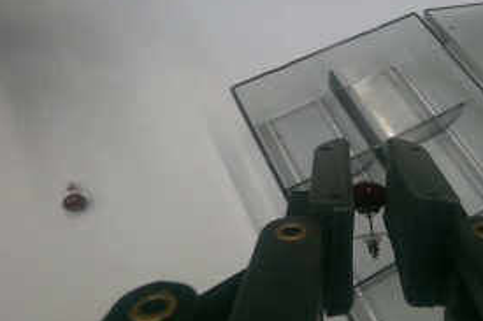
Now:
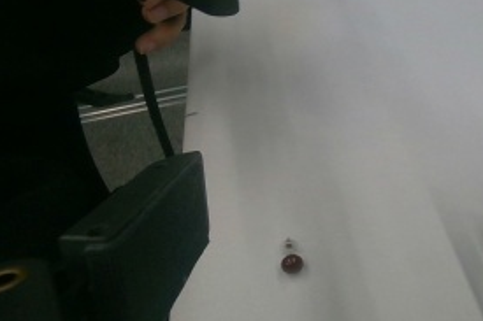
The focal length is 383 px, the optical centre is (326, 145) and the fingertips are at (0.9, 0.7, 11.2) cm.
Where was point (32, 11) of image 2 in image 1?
out of view
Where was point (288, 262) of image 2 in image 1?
[69, 201]
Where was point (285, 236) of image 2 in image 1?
[68, 179]
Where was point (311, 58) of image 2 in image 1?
[88, 7]
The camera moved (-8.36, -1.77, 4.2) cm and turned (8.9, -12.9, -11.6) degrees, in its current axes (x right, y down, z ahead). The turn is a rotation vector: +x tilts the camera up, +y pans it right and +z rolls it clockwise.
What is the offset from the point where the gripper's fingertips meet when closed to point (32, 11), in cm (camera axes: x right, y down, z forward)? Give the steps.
In image 1: out of view, so can't triangulate
Depth by eye: about 25.1 cm
Right of the camera: about -19.5 cm
Down from the camera: about -8.9 cm
From the fingertips = (right, down, depth) - fingertips = (-19.5, -8.9, 25.1) - (0.9, 0.7, 11.2) = (-20.4, -9.6, 13.9) cm
Between the fingers? no
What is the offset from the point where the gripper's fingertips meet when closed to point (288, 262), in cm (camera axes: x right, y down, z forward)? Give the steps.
In image 1: (69, 201)
Lens distortion: small
With the camera's turn undone = (69, 201) rotated by (-8.9, 12.9, 11.6) degrees = (164, 213)
Parallax in x = 164 - 288 = -124 px
Pixels from centre = 164 - 326 = -162 px
Depth = (focal length * move right - pixels from centre * move ahead) / parallax = (383 * (-8.36) - (-162) * 4.2) / (-124) = (-3201.88 - (-680.4)) / (-124) = -2521.48 / (-124) = 20.3 cm
Right of the camera = (x - centre x) * depth / focal length = (288 - 326) * 20.3 / 383 = -2.0 cm
Down from the camera = (y - centre y) * depth / focal length = (262 - 145) * 20.3 / 383 = 6.2 cm
From the fingertips = (right, down, depth) - fingertips = (-2.0, 6.2, 20.3) - (0.9, 0.7, 11.2) = (-2.9, 5.5, 9.1) cm
Between the fingers? no
